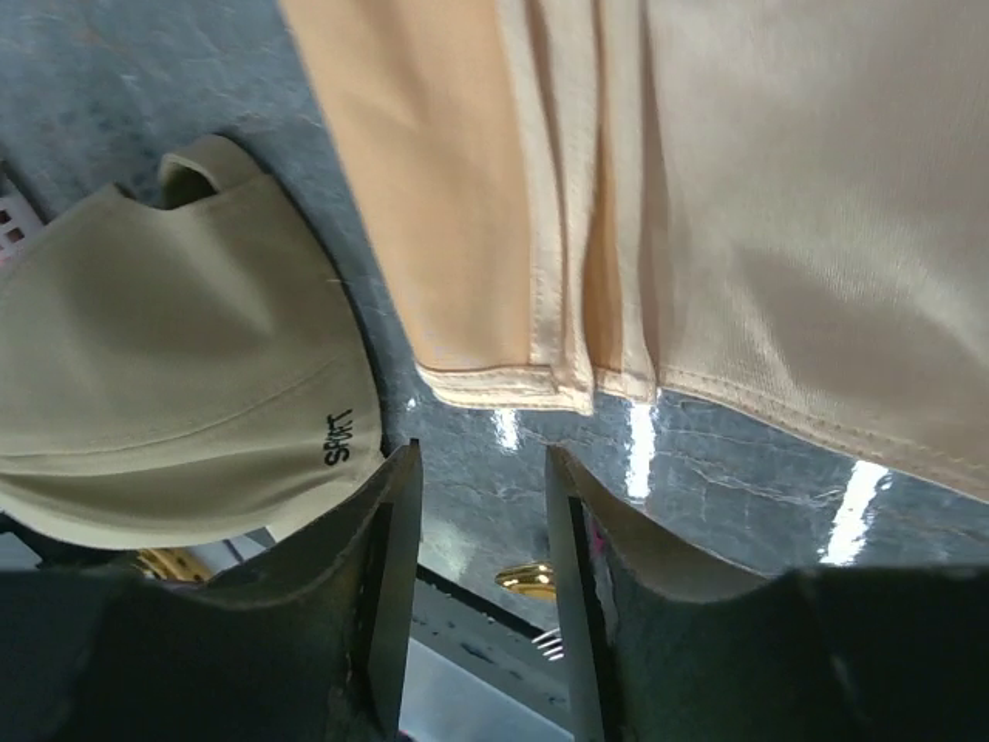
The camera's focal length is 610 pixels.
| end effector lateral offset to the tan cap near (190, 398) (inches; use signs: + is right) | -3.8 |
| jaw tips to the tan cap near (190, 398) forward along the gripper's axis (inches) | 1.6 |
